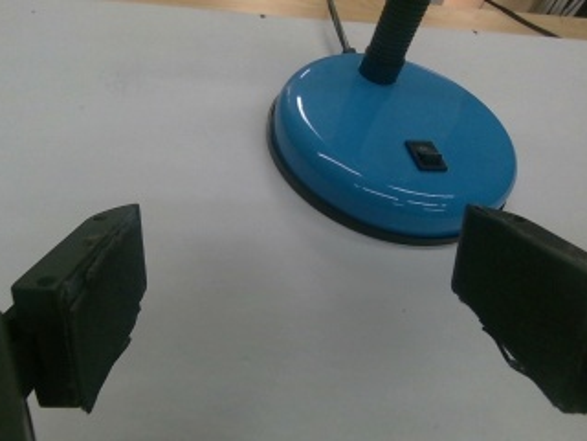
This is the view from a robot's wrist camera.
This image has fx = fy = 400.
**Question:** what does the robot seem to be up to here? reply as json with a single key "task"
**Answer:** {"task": "possibly reaching toward the lamp, maybe to press its switch or grab it"}

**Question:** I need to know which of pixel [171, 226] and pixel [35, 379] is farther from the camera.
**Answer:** pixel [171, 226]

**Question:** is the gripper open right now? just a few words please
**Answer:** yes, it's open

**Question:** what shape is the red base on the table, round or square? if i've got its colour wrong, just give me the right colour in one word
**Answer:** blue

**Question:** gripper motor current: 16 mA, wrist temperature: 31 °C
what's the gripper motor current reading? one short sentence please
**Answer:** the gripper motor current is 16 mA.

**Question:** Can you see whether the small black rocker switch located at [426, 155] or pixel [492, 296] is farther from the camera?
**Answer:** the small black rocker switch located at [426, 155]

